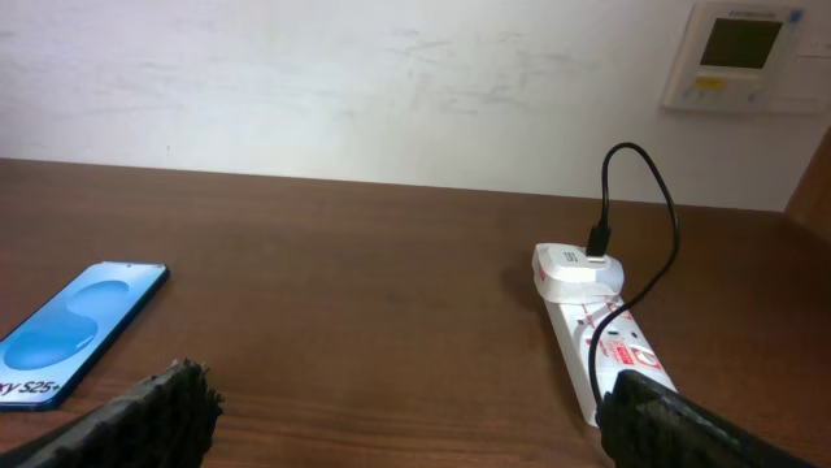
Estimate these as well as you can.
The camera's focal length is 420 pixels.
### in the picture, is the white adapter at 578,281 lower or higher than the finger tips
higher

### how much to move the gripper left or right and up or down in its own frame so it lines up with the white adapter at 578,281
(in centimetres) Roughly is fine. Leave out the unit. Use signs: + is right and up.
[14, -11]

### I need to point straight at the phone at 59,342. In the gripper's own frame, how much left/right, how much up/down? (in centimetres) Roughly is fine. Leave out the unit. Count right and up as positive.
[-26, -13]

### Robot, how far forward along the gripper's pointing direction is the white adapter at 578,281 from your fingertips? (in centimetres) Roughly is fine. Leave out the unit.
23

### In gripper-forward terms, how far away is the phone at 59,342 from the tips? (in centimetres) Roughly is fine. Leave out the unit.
17

